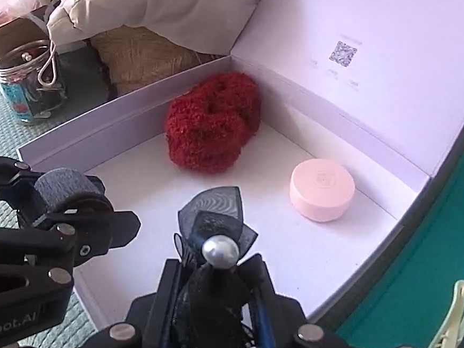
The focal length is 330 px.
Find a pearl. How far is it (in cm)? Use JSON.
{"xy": [216, 241], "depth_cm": 9.9}
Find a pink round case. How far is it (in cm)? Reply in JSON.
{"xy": [322, 190], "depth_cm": 23.4}
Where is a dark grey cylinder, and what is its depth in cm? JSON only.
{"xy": [69, 188], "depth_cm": 13.5}
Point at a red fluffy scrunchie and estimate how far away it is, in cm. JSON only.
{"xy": [213, 121], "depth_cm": 25.4}
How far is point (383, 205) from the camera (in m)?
0.243
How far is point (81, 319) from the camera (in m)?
0.197
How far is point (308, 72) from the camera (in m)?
0.260
